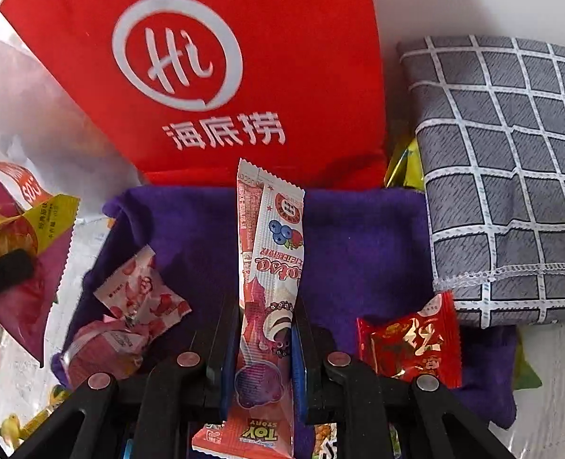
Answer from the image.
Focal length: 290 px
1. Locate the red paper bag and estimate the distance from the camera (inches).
x=220, y=49, 5 inches
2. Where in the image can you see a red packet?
x=409, y=342
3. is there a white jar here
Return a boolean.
false
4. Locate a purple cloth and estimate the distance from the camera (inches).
x=361, y=247, 8 inches
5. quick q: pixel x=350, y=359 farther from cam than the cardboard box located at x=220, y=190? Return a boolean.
not in the image
